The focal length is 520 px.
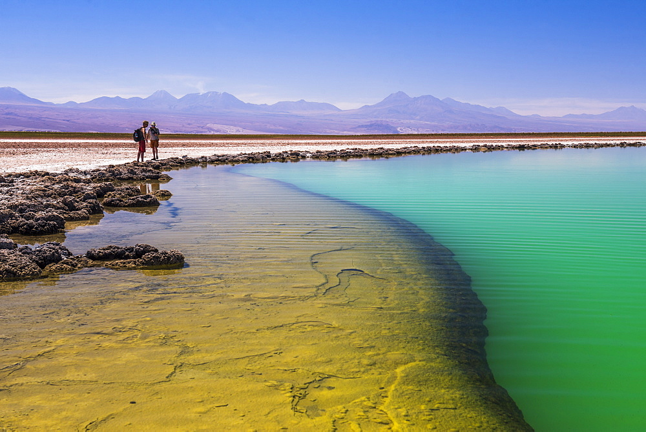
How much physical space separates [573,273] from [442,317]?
7.71ft

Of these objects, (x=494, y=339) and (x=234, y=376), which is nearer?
(x=234, y=376)

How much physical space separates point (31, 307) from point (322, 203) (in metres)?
7.43

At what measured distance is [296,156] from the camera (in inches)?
1112

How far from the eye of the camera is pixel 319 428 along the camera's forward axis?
2.92 meters

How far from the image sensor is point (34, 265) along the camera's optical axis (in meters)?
5.65

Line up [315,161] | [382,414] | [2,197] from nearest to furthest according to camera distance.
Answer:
[382,414] < [2,197] < [315,161]

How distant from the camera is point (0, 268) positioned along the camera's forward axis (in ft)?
18.1

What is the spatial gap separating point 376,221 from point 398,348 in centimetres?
548

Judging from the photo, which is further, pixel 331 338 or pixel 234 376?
pixel 331 338

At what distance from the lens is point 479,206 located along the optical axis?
435 inches

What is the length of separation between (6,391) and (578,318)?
455 cm

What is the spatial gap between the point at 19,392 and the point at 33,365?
0.37 meters

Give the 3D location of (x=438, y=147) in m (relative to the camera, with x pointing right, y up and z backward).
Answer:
(8.06, 4.76, -36.06)

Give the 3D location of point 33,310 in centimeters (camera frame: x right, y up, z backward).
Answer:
(-256, -84, -459)

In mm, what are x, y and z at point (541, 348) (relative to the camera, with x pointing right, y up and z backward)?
(1716, -1042, -4082)

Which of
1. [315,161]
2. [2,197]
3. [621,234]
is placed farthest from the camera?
[315,161]

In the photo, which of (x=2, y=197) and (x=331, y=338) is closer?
(x=331, y=338)

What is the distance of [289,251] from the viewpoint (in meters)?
6.90

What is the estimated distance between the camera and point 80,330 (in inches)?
164

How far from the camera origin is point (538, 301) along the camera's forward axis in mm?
5176

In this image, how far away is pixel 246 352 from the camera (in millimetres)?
3805

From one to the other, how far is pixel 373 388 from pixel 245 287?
2.28 meters
